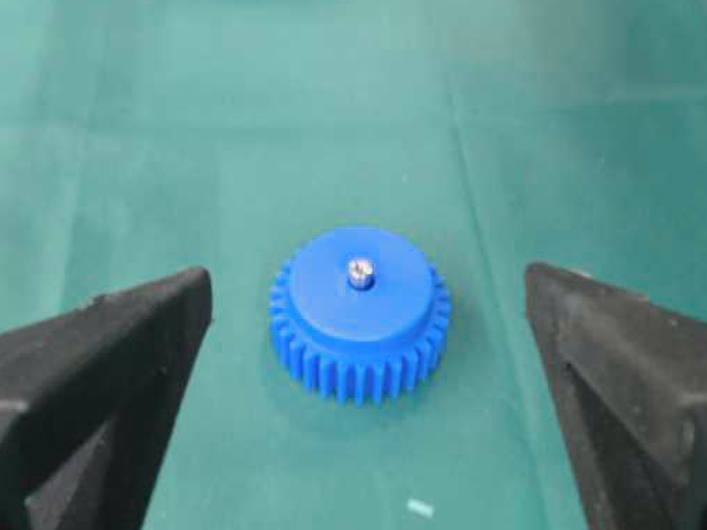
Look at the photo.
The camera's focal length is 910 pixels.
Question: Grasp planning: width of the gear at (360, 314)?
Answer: 3.5 in.

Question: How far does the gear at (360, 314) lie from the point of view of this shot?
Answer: 17.0 in.

